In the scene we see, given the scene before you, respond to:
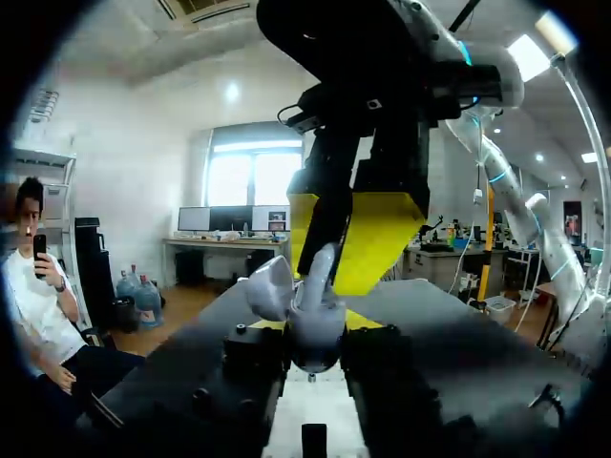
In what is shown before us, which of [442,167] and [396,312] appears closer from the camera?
[396,312]

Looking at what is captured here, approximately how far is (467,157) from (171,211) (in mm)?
4813

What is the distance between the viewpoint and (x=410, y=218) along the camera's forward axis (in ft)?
0.198

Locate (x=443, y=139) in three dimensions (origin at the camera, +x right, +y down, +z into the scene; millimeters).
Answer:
(2164, -1575, 2594)

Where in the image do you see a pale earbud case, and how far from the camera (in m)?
[312, 329], 0.068 m

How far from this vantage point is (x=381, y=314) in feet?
1.381

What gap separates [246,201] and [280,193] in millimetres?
536

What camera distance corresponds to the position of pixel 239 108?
7.412 feet

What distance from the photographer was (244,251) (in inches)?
110.54

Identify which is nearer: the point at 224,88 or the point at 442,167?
the point at 224,88

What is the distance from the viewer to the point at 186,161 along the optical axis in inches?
101.60

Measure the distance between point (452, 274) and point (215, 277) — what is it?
309.7 centimetres

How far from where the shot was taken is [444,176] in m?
2.638

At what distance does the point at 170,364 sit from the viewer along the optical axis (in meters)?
0.191

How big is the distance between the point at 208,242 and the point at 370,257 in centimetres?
230.7

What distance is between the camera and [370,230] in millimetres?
63

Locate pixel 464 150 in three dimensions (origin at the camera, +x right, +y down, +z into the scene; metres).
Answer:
(2.606, -1.449, 2.549)

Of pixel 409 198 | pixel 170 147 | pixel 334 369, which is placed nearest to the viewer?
pixel 409 198

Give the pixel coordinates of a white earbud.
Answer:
[322,272]
